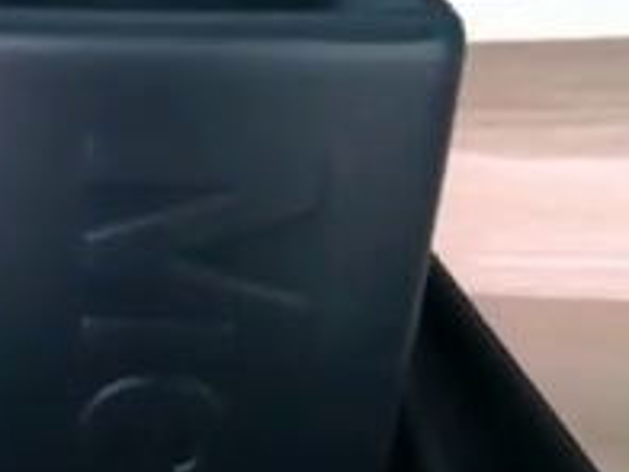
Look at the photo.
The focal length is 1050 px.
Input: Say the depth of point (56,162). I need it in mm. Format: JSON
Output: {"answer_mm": 68}
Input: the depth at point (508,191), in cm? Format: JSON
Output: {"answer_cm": 54.4}
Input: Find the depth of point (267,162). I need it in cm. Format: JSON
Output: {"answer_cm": 7.1}
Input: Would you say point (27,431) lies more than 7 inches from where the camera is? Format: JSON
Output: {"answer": false}
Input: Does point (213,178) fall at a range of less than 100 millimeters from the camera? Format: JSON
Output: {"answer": true}
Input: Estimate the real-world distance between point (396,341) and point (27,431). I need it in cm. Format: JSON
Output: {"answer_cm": 2.9}
